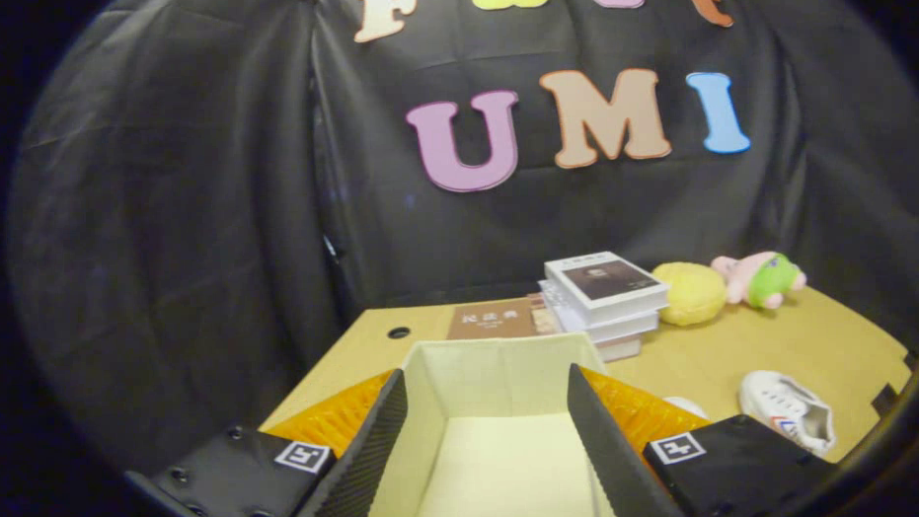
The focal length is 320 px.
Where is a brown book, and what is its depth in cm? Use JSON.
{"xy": [493, 319], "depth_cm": 67.1}
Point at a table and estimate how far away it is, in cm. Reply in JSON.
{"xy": [737, 354], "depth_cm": 41.5}
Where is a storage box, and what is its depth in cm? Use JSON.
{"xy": [491, 433], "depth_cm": 34.6}
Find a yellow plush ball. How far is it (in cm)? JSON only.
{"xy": [691, 294], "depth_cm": 53.0}
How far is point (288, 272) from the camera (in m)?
0.785
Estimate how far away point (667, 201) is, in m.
0.903
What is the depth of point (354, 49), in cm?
82.9
